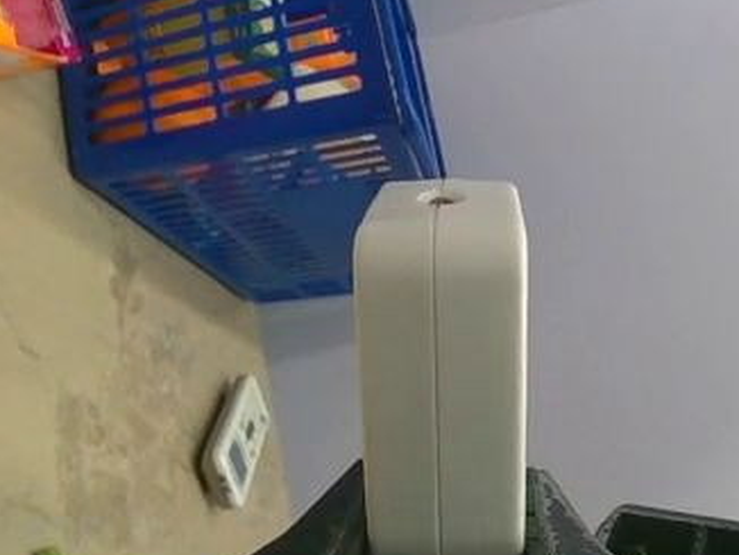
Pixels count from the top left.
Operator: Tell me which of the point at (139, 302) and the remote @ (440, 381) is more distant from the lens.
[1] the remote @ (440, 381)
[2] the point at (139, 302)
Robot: [2]
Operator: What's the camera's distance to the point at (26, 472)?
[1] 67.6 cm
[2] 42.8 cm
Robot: [2]
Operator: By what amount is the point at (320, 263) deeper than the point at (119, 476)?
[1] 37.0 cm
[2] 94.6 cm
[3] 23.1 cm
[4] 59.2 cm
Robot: [3]
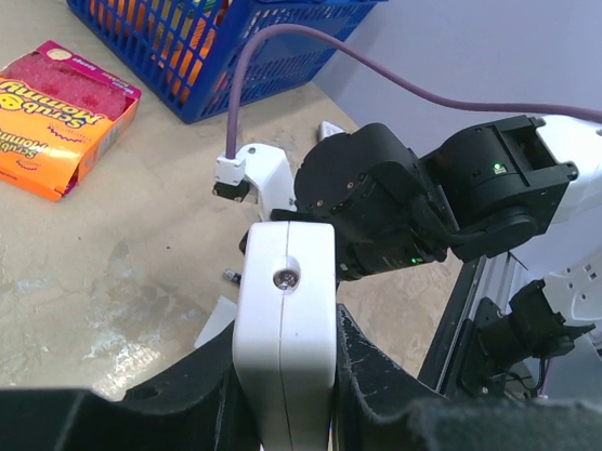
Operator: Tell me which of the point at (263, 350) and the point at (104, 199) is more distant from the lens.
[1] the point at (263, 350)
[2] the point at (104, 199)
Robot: [2]
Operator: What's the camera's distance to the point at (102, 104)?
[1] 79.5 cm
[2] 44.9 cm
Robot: [2]
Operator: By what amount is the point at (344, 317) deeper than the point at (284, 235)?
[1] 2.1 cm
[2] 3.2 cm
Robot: [2]
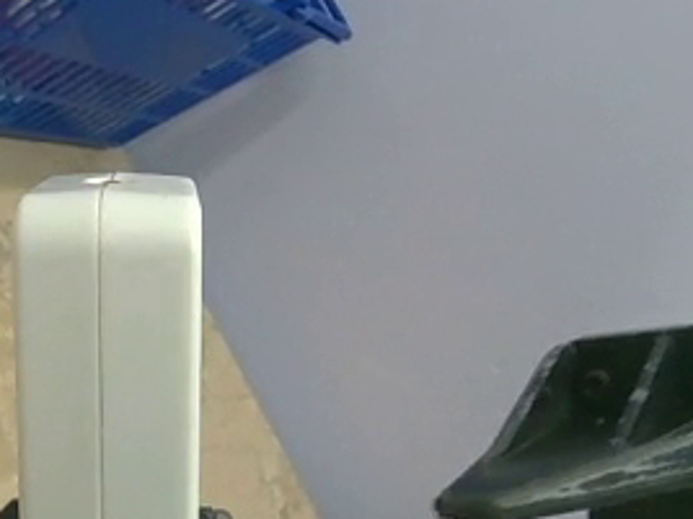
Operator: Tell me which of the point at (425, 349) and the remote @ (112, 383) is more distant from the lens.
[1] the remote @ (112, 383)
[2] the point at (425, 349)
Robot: [2]
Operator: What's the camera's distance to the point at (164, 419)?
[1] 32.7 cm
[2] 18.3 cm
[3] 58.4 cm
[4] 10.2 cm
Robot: [4]
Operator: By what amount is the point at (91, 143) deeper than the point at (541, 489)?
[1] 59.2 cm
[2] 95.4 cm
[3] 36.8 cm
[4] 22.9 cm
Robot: [1]
